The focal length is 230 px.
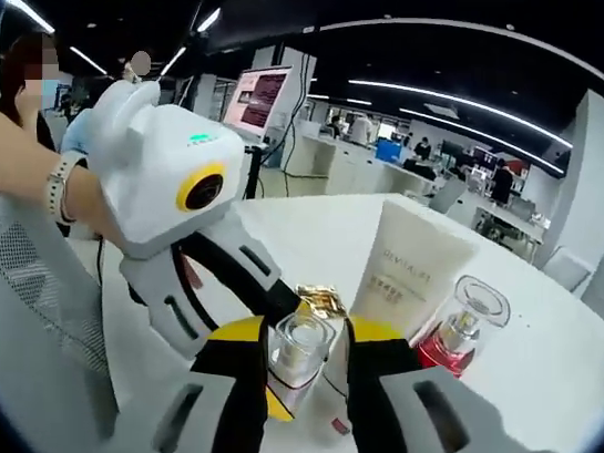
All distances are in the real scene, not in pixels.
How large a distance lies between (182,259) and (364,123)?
511.0 cm

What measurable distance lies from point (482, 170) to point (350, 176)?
3.090 meters

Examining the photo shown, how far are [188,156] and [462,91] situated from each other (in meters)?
4.970

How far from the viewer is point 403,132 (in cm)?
472.6

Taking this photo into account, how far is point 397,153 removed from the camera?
255.8 centimetres

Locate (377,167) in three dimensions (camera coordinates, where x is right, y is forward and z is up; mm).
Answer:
(854, 2505, 663)

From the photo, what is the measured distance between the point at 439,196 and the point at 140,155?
7.331 feet

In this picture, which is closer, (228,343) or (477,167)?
(228,343)

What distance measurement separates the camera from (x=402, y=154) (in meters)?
2.645

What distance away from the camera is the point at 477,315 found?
8.7 cm

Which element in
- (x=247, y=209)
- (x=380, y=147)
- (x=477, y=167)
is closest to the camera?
(x=247, y=209)

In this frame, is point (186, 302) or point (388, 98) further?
point (388, 98)

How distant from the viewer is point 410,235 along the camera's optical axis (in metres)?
0.118

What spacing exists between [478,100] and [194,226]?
5026 millimetres

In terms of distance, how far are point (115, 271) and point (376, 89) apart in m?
5.574

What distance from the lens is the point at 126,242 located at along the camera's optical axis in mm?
90

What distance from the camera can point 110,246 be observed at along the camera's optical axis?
28.7 cm

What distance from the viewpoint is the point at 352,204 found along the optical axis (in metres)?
0.752

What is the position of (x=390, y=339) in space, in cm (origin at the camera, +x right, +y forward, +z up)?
(3.4, 7.9, -4.4)

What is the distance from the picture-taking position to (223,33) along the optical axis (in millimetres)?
609

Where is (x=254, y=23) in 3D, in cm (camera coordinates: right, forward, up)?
(-14.9, 49.2, 60.0)

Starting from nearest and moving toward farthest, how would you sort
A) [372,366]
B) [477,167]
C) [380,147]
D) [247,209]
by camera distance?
[372,366], [247,209], [380,147], [477,167]
